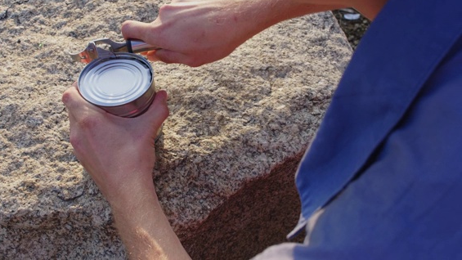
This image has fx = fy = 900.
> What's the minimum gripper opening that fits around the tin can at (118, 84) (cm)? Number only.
8.1
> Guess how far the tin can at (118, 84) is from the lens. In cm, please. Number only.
93.5
